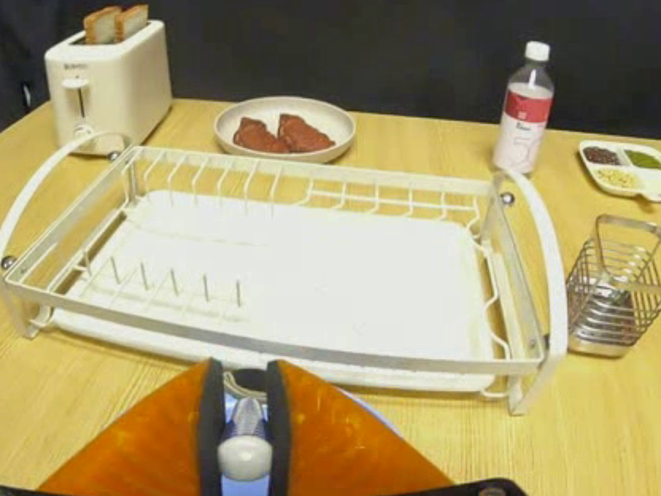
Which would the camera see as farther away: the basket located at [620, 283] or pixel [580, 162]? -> pixel [580, 162]
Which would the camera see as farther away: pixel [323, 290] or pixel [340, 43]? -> pixel [340, 43]
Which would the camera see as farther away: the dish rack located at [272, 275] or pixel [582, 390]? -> the dish rack located at [272, 275]
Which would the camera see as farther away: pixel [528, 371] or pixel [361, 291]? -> pixel [361, 291]
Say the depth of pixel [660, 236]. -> 38.3 cm
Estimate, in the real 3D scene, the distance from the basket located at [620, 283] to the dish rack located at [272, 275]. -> 29.2 cm
